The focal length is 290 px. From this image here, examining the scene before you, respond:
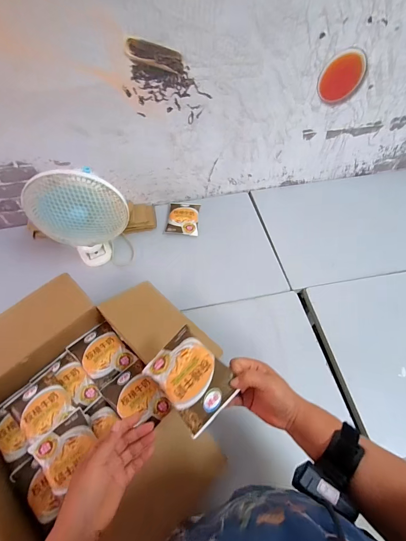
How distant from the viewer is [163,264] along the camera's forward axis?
0.86 meters

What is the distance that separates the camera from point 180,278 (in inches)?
34.41

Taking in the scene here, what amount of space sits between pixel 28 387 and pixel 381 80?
110.8cm

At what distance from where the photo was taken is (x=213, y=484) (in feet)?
1.62

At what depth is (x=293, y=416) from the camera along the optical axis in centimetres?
38.1

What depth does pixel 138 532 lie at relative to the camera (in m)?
0.43

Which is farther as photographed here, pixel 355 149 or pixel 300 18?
pixel 355 149

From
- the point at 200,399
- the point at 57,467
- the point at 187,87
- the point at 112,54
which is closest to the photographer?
the point at 200,399

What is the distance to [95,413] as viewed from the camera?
1.837 feet

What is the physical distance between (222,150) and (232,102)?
0.13 metres

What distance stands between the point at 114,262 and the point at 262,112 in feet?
1.89

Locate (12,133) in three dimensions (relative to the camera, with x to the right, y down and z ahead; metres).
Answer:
(-0.454, -0.327, 0.680)

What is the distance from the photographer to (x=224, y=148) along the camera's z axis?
32.23 inches

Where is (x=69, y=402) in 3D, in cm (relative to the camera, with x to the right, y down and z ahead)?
(-26.1, 25.9, 56.0)

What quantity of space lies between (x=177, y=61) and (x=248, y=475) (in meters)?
0.88

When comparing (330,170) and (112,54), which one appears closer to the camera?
(112,54)

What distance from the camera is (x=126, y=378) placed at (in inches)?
23.31

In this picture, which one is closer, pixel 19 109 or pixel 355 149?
pixel 19 109

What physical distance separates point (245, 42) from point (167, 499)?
2.923 ft

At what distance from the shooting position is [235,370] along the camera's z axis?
419 mm

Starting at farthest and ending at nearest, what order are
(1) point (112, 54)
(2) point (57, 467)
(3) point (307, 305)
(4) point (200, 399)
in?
(3) point (307, 305) > (1) point (112, 54) > (2) point (57, 467) > (4) point (200, 399)

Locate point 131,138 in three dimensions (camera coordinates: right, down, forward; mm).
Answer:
(-187, -346, 748)

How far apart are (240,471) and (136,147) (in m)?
0.80
